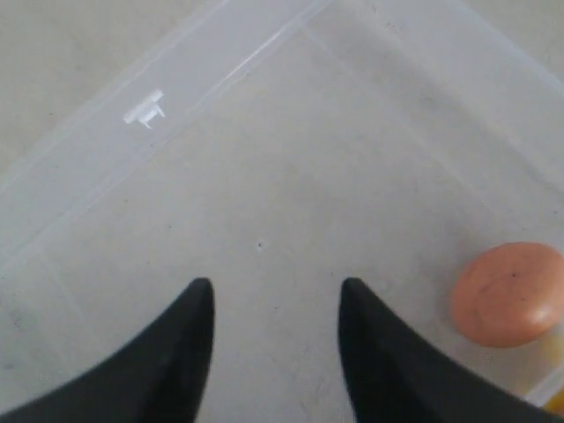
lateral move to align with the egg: Right 10.1 cm.
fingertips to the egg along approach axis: 6.1 cm.
